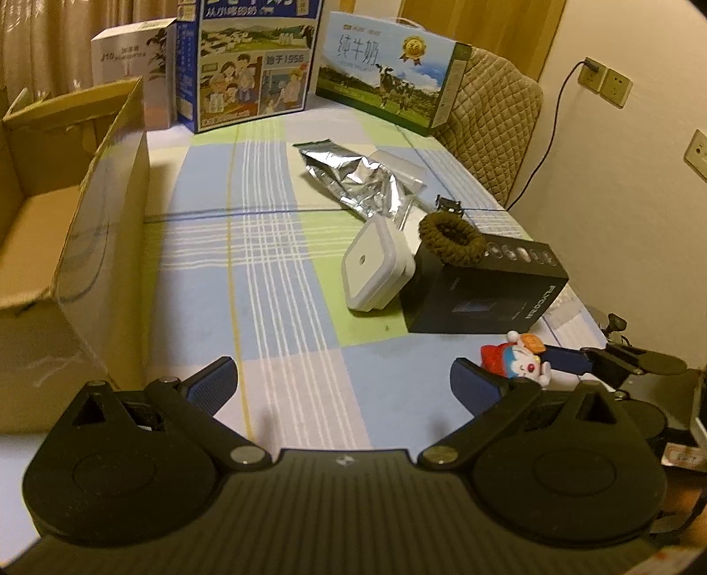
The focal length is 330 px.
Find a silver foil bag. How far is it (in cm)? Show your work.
Pixel: (354, 178)
Edges: (338, 200), (368, 157)
Apparent span = sqrt((368 - 338)^2 + (200 - 157)^2) = 52 px
True span ≈ 6.1 cm
Depth = focal length * true span / apparent span = 330 * 6.1 / 52 = 38.7 cm
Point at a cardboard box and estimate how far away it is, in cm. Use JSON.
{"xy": [396, 72], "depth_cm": 52.9}
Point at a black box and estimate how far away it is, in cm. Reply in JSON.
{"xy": [504, 294], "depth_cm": 23.8}
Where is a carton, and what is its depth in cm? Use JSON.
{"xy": [244, 55], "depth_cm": 40.3}
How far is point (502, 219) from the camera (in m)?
0.43
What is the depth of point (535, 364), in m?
0.19
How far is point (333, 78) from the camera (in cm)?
60.4
